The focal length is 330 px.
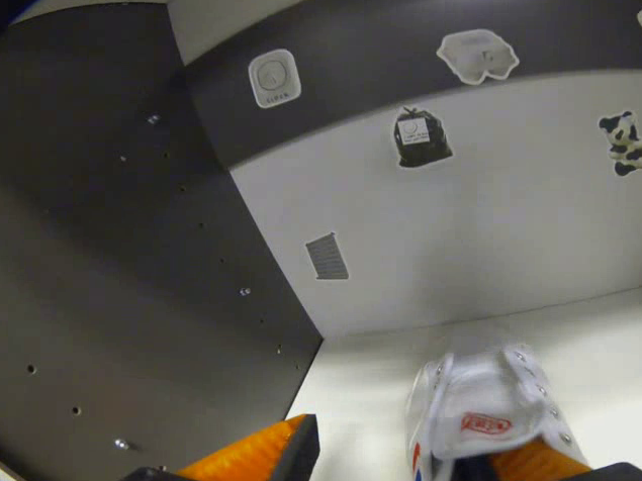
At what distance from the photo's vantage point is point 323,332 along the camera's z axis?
0.988ft

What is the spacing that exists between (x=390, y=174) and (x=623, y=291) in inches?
9.31

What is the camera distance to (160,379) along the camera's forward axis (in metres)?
0.152

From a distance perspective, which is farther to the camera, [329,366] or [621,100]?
[329,366]

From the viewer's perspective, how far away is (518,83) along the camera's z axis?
0.141 m

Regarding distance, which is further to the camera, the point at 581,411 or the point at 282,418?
the point at 282,418

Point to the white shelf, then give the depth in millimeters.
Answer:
[622,345], 147 millimeters

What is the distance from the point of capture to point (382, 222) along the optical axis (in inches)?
8.70

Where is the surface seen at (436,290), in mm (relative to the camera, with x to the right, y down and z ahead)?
(89, 44, 237)

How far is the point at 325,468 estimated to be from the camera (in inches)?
6.85

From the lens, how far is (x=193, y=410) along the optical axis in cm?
16.2

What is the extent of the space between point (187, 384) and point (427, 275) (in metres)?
0.189

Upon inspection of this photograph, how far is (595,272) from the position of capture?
0.178 metres

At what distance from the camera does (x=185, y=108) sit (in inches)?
8.30

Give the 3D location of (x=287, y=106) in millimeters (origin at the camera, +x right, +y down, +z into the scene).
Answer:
(-26, -101, 198)

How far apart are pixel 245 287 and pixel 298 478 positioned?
6.42 inches

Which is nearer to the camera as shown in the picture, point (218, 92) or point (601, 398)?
point (601, 398)

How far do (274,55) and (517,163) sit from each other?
17.5 centimetres
